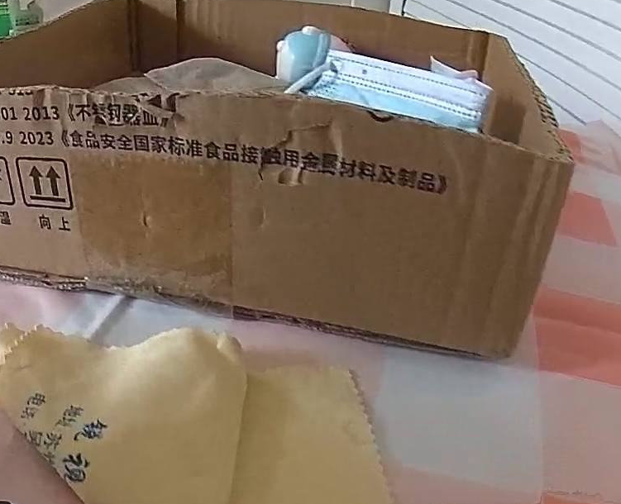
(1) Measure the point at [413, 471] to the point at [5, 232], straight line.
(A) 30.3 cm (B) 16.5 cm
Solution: B
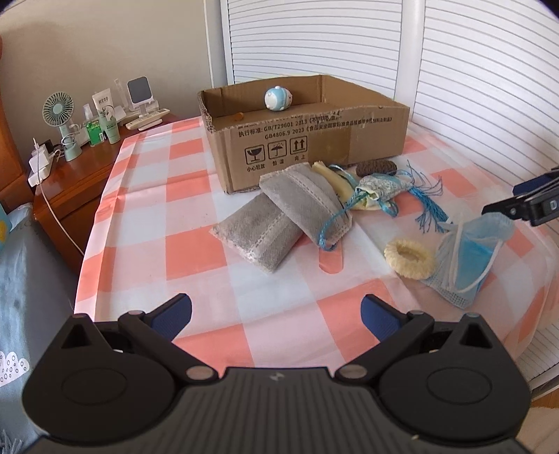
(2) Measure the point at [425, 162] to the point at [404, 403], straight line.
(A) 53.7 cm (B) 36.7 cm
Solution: B
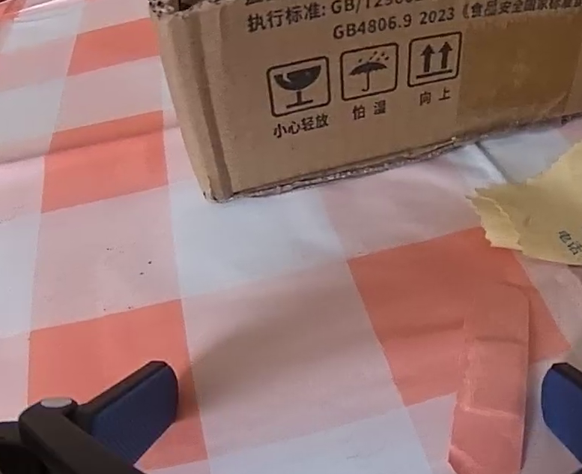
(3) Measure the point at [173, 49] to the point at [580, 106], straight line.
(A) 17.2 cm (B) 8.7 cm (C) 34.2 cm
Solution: A
